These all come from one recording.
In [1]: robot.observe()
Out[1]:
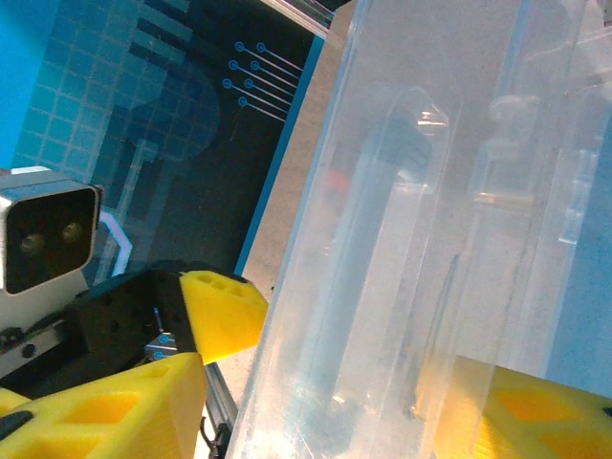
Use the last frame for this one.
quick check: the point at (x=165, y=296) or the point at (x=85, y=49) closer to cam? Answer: the point at (x=165, y=296)
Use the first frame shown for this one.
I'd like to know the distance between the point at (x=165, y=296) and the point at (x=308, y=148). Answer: 45.3 centimetres
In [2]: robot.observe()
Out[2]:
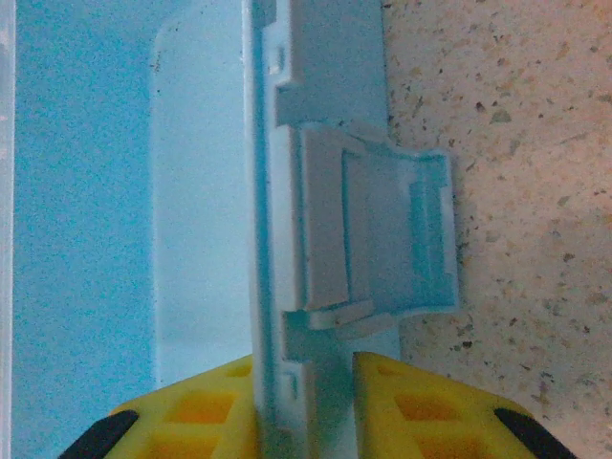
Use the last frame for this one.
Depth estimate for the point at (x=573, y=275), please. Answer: 9.9 centimetres
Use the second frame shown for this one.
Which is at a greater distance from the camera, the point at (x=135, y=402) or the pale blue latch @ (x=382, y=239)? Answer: the pale blue latch @ (x=382, y=239)
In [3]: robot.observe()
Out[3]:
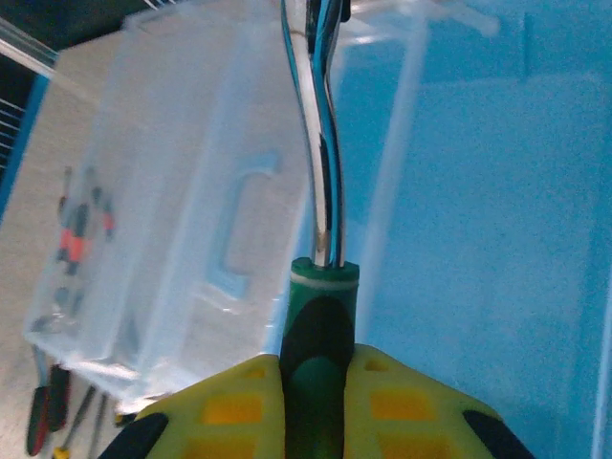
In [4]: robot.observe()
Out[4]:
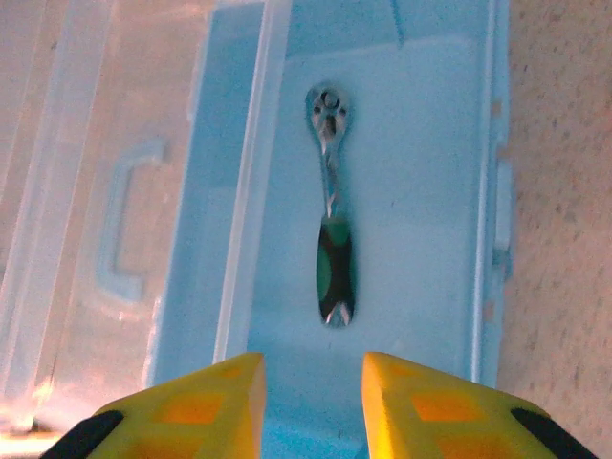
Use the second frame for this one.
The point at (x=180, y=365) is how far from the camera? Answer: 19.1 centimetres
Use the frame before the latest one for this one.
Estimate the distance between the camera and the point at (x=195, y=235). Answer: 36.4 centimetres
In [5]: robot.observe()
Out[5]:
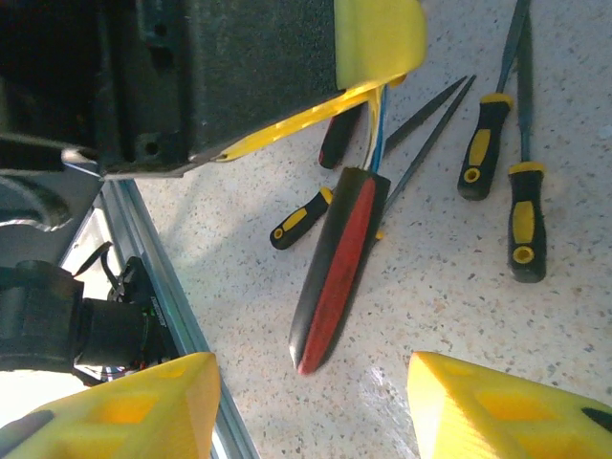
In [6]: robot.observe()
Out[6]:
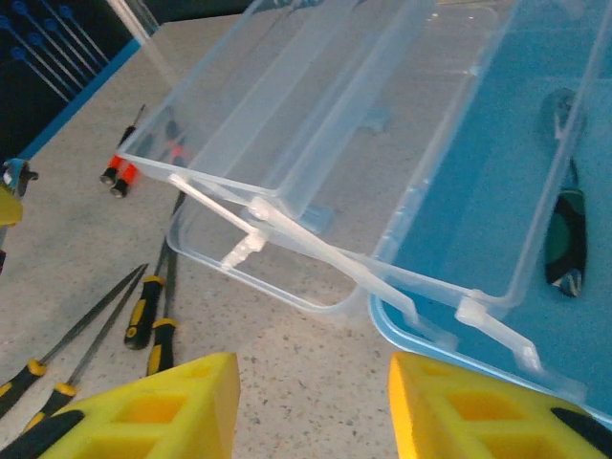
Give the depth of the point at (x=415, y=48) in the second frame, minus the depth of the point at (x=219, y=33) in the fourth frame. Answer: -8.8 centimetres
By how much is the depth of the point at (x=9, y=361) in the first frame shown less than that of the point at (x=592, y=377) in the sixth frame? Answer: 2.9 centimetres
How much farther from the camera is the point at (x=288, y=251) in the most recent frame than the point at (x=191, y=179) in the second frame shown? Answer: 10.7 centimetres
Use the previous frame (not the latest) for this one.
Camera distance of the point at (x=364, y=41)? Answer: 8.4 centimetres
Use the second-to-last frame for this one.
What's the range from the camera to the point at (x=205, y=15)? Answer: 7.6 centimetres
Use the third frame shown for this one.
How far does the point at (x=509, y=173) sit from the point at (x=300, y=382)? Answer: 21.8 centimetres
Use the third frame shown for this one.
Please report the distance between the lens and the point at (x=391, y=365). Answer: 8.1 centimetres
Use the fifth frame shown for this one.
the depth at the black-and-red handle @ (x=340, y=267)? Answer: 10.9 centimetres
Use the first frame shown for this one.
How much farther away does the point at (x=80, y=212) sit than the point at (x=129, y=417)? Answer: 10.4 centimetres
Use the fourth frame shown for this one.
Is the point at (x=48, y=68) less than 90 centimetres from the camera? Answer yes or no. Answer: yes
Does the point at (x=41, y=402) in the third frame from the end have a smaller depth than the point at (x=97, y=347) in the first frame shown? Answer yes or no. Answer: no
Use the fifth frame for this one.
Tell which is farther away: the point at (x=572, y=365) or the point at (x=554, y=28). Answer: the point at (x=554, y=28)
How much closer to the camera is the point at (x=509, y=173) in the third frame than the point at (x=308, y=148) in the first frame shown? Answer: 39.3 centimetres
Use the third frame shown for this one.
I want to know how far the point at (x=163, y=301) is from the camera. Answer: 36.5 centimetres
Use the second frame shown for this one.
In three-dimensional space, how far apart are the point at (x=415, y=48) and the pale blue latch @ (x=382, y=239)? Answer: 7.4 centimetres
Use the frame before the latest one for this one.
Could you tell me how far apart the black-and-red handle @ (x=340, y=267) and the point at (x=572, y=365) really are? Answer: 12.9 centimetres
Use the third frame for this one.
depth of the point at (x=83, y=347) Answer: 40.9 centimetres
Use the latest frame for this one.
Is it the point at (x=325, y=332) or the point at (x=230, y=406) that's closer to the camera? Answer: the point at (x=230, y=406)
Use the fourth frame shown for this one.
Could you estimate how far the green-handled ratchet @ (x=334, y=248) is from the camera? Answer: 22.0 centimetres
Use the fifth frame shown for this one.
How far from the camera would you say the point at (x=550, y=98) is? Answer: 20.0 centimetres
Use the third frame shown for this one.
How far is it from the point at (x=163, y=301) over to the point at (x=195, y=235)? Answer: 7.2 centimetres
